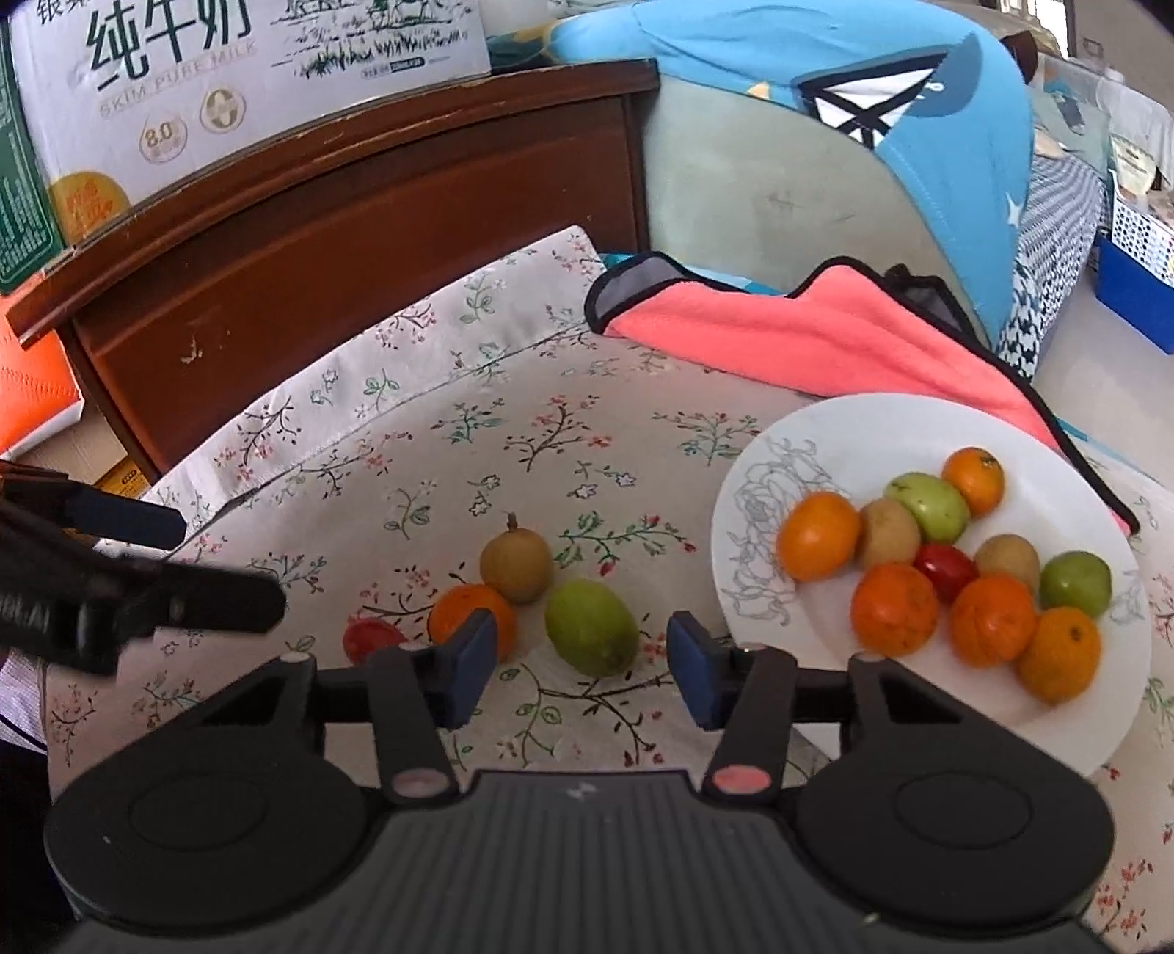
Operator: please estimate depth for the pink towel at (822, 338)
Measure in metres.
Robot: 0.27 m
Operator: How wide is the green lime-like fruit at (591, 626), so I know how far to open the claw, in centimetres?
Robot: 3 cm
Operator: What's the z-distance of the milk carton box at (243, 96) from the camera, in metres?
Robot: 0.22 m
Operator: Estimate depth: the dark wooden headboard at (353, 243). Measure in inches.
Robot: 12 in
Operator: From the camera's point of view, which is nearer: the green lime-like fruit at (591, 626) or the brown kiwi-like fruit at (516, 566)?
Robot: The green lime-like fruit
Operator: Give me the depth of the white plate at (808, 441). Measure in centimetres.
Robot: 23 cm
